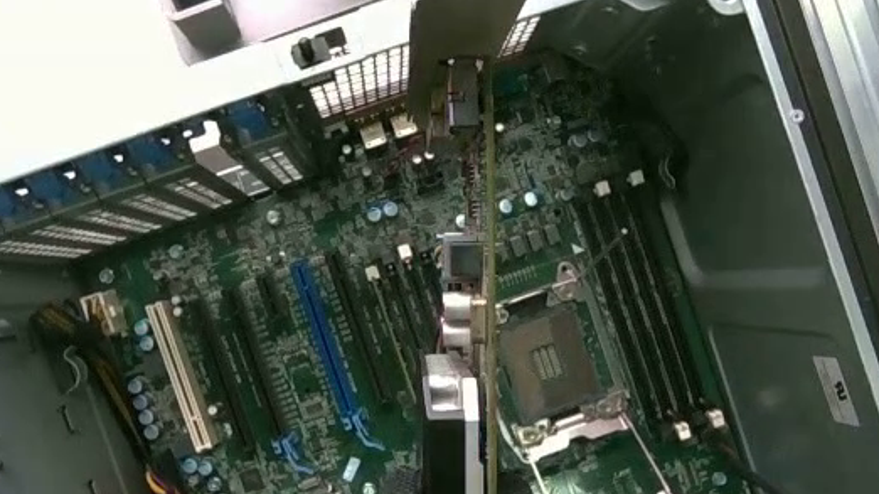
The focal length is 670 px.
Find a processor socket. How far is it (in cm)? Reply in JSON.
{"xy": [578, 370], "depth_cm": 38.4}
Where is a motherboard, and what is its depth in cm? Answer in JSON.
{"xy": [384, 267], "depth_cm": 37.1}
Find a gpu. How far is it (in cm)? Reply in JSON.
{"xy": [450, 454], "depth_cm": 13.1}
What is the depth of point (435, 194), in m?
0.383
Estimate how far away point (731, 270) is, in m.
0.339
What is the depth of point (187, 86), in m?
0.229
